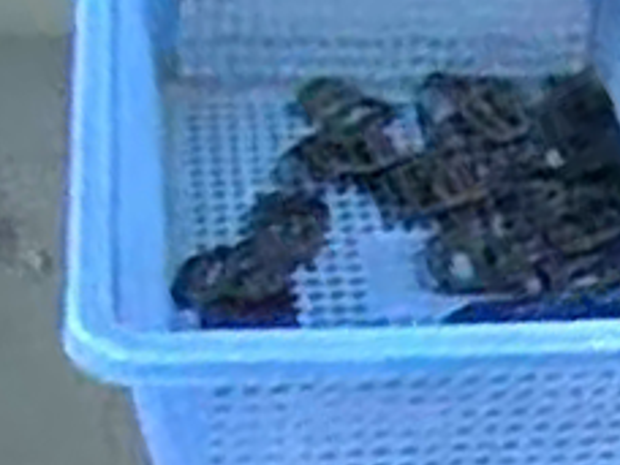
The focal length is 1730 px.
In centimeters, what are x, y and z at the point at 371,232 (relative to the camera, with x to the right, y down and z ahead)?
(2.3, 0.0, 65.9)

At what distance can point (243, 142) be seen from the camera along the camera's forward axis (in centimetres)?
70.4

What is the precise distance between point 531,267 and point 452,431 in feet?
0.489

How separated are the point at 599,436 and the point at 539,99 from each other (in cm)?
25.0

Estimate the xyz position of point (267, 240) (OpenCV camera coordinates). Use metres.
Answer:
(-0.015, 0.003, 0.654)

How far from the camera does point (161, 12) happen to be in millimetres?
717

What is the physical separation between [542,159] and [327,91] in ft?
0.312

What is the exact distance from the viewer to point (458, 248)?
646 mm

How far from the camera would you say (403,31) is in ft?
2.408

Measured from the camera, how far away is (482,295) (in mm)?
624

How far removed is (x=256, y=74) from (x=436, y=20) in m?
0.079

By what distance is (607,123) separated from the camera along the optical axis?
715 mm

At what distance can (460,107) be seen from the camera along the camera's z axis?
72.6cm

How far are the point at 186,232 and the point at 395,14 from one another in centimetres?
14.5

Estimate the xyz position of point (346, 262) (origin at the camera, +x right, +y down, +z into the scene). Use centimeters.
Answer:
(1.4, 1.1, 64.7)

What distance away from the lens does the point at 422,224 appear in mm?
659

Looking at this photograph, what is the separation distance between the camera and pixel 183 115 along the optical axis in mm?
724
